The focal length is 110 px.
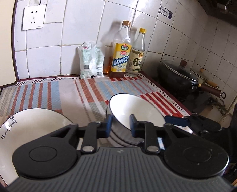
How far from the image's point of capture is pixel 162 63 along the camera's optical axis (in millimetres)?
573

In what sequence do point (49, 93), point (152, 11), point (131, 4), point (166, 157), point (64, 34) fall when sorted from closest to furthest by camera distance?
point (166, 157), point (49, 93), point (64, 34), point (131, 4), point (152, 11)

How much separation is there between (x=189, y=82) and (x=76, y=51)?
545 mm

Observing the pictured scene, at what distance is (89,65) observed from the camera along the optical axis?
1.393 ft

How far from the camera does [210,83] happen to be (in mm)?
661

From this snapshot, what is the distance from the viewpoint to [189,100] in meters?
0.638

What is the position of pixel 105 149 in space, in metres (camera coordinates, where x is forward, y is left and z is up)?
(0.060, 0.008, -0.035)

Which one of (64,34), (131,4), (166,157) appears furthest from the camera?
(131,4)

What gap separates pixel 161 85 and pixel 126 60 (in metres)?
0.256

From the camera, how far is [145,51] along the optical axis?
0.590 metres

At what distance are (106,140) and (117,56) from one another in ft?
1.091

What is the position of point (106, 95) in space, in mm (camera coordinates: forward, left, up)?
(385, 45, -13)

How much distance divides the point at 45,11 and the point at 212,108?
4.494ft

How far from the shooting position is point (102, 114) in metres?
0.310

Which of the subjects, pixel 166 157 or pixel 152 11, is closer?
pixel 166 157

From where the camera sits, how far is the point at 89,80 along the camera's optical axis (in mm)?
438

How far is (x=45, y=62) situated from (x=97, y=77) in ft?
0.774

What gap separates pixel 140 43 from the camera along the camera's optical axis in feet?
1.568

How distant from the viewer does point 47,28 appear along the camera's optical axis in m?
0.290

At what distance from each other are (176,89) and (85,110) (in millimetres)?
457

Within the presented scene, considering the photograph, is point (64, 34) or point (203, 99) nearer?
point (64, 34)

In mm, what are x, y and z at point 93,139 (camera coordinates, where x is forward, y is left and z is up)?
(70, 18, -34)

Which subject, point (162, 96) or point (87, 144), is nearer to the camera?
point (87, 144)
